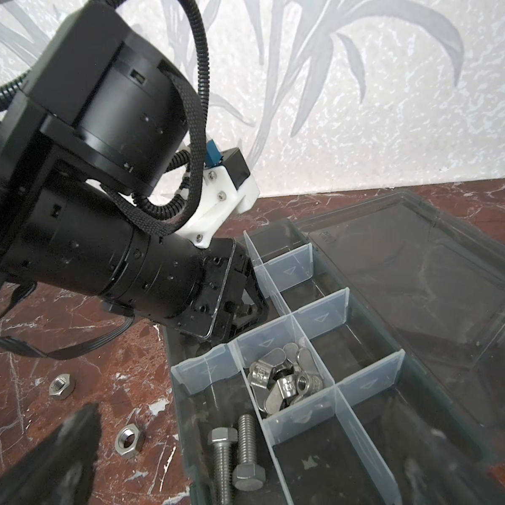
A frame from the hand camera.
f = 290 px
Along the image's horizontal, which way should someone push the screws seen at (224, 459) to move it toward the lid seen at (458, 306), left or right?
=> Right.
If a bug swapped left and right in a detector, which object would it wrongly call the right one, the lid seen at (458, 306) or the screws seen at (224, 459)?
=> The screws.
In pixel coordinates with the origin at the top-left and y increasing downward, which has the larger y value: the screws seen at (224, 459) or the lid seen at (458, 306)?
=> The screws.
